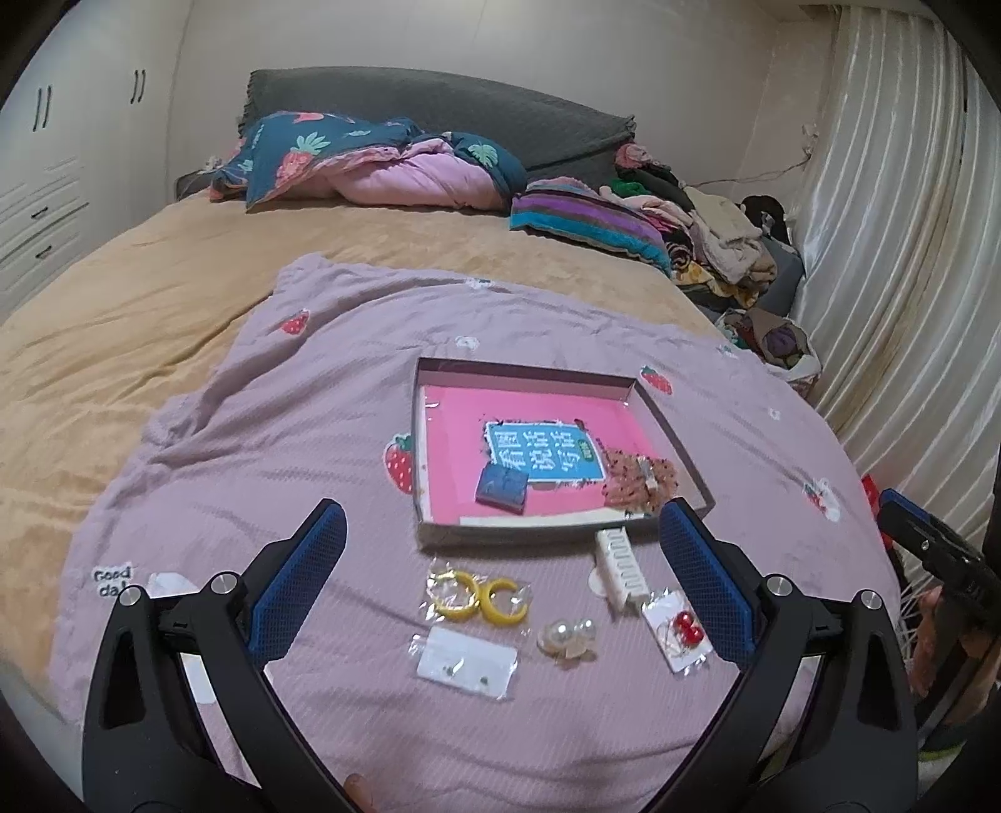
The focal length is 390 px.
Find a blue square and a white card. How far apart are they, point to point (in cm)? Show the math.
Blue square: at (502, 486), depth ≈ 33.5 cm
White card: at (453, 658), depth ≈ 22.1 cm
Gap in the image plane ≈ 10.7 cm
Depth gap = 33.5 - 22.1 = 11.4 cm
Total distance = √(gap in the image plane² + depth gap²) = √(10.7² + 11.4²) = 15.6 cm
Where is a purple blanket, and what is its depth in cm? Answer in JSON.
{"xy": [297, 419], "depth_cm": 35.8}
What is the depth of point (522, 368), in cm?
47.8
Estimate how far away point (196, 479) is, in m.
0.272
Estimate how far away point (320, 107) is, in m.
1.392
